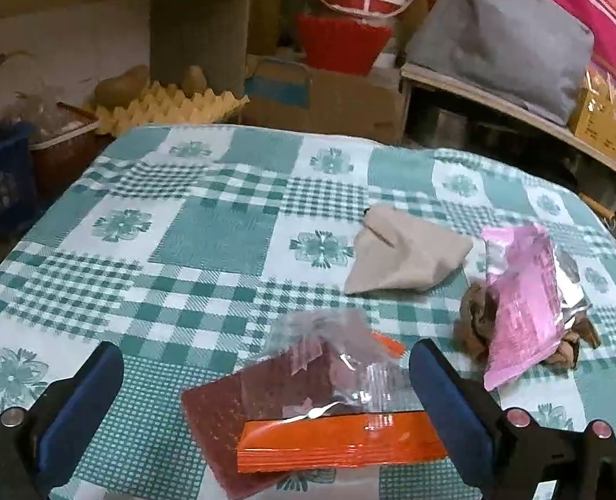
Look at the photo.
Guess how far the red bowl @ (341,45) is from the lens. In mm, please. 674 mm.
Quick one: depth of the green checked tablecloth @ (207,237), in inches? 10.0 in or so.
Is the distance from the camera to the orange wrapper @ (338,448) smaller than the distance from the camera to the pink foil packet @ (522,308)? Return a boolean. true
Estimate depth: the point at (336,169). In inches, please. About 14.6 in from the camera.
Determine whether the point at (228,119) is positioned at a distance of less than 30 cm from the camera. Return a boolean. false
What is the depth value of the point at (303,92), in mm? 696 mm, roughly.
